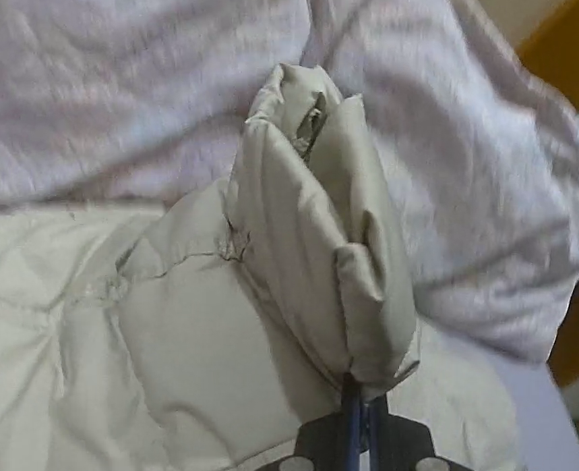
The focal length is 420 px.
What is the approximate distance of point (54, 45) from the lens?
0.25 metres

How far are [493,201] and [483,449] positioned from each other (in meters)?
0.26

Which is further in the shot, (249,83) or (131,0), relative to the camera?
(249,83)

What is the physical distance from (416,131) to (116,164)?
0.28 metres

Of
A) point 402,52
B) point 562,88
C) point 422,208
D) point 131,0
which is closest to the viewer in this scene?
point 131,0

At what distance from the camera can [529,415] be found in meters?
0.38

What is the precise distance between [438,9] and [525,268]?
13.22 inches

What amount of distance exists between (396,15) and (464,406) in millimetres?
373

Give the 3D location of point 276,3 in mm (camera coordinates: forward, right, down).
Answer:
(303, -18, -190)

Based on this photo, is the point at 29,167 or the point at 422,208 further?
the point at 422,208

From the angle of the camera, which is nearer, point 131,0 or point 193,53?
point 131,0

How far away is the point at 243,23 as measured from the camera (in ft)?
0.98

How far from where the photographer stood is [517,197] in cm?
40.6

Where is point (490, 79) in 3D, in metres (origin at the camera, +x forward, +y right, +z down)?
(0.356, 0.191, -0.161)

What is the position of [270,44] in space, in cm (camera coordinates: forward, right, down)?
(31.0, -2.0, -15.4)

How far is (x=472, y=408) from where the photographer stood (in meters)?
0.34

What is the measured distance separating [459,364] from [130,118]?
377mm

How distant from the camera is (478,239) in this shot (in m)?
0.43

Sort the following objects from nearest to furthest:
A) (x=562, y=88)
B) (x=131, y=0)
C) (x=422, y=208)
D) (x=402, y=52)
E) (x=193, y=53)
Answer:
(x=131, y=0) < (x=193, y=53) < (x=402, y=52) < (x=422, y=208) < (x=562, y=88)

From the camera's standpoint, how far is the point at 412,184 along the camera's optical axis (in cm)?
39.2

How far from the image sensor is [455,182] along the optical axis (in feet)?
1.33

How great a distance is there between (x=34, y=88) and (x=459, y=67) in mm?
367

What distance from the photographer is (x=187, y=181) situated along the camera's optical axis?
0.33m
